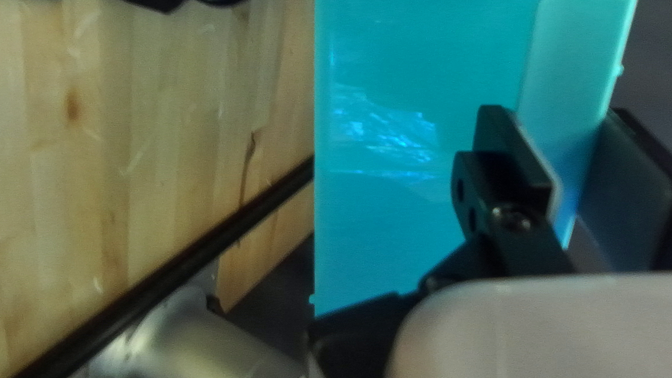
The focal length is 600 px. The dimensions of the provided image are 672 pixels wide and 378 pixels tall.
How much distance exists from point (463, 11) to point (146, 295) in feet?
1.48

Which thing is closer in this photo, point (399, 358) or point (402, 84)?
point (399, 358)

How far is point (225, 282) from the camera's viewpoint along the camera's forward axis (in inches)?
27.26

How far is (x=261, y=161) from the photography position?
2.139 ft

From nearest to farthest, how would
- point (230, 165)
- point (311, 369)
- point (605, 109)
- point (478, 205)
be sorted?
point (311, 369)
point (478, 205)
point (605, 109)
point (230, 165)

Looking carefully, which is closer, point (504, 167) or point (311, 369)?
point (311, 369)

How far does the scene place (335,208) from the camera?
0.601 feet

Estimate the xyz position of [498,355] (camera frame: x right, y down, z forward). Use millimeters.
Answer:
(19, 19, 72)

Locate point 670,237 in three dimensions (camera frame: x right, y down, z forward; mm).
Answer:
(68, 10, 125)

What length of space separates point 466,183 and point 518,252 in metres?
0.03

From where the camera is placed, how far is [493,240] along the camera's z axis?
109 millimetres

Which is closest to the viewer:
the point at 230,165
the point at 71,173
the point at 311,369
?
the point at 311,369

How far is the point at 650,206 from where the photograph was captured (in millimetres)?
130

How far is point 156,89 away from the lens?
1.464ft

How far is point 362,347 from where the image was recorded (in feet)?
0.32

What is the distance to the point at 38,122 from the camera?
1.181ft

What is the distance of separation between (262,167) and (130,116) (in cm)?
24.2

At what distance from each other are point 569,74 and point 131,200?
403 mm

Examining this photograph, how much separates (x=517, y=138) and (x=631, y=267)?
0.125 ft

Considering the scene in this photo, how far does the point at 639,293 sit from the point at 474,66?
3.47 inches

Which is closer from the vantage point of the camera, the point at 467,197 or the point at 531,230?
the point at 531,230

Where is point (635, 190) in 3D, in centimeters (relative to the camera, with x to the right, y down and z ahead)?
(6.7, 0.0, 13.5)

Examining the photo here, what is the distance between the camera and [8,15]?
0.31 metres
